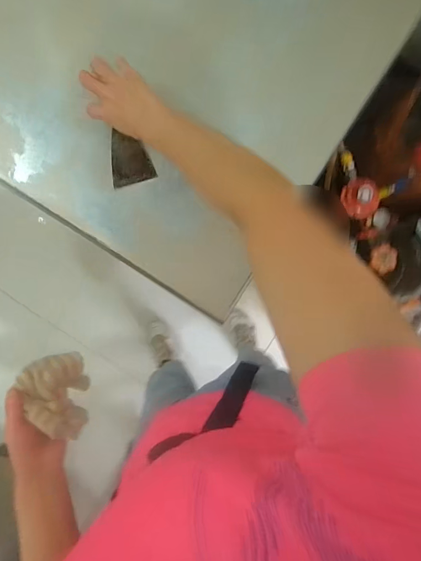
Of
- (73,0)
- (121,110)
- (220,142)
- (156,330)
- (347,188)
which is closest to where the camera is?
(220,142)

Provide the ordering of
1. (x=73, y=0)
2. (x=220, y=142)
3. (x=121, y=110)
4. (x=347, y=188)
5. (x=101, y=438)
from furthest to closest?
(x=101, y=438) → (x=347, y=188) → (x=73, y=0) → (x=121, y=110) → (x=220, y=142)

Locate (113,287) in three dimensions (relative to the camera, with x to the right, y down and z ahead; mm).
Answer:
(-387, 30, 1370)

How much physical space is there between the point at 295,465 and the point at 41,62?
650mm

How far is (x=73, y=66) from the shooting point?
0.543 m

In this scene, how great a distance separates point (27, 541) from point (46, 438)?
4.23 inches

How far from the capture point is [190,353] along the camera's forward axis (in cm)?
126.7

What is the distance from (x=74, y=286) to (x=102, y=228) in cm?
93.5

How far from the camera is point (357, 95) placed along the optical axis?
0.534 metres

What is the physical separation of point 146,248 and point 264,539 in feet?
1.538

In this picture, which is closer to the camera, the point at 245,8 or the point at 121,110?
the point at 121,110

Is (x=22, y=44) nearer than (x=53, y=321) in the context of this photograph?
Yes

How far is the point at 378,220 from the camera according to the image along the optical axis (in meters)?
0.782

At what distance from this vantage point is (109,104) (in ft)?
1.569

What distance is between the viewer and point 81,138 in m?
0.550

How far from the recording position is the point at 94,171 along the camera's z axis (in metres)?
0.551

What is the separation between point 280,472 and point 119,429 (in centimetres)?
105.6

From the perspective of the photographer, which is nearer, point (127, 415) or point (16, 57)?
point (16, 57)

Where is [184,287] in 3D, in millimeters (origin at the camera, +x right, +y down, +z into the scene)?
(-45, 13, 594)

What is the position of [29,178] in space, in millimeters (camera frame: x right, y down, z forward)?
(-295, -165, 557)

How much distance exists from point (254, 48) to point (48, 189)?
0.412m

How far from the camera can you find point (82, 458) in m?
1.081

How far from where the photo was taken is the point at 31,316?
140.3 cm
